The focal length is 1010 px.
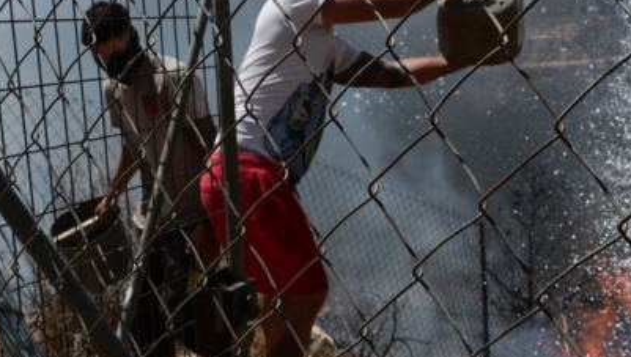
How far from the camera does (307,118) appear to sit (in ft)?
10.5

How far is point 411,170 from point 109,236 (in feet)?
68.5

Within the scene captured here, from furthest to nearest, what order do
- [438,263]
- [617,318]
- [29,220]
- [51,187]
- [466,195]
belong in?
[466,195]
[617,318]
[438,263]
[51,187]
[29,220]

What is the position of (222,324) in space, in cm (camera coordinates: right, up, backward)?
(-26, -41, -283)

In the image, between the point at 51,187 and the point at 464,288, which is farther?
the point at 464,288

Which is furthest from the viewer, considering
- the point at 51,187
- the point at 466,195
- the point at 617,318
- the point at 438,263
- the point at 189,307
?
the point at 466,195

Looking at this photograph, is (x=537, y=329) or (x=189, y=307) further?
(x=537, y=329)

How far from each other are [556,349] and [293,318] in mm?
14794

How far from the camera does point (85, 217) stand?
328 centimetres

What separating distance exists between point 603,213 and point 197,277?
16.3m

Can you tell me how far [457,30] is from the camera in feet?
6.94

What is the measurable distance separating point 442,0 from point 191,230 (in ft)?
5.51

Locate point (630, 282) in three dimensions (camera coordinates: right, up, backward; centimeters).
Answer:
(567, -187, -1827)

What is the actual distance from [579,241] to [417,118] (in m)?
4.63

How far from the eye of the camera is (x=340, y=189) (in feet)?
33.1

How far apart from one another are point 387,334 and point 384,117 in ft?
43.5

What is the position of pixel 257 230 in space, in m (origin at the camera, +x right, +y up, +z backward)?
(-0.18, -0.16, -3.19)

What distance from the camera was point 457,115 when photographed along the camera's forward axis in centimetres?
2354

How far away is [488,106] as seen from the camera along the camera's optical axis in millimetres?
23035

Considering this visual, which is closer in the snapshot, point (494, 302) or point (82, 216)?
point (82, 216)

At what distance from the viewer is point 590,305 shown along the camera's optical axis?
59.0 ft

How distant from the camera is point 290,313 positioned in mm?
3453

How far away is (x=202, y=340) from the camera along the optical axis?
2.97 metres
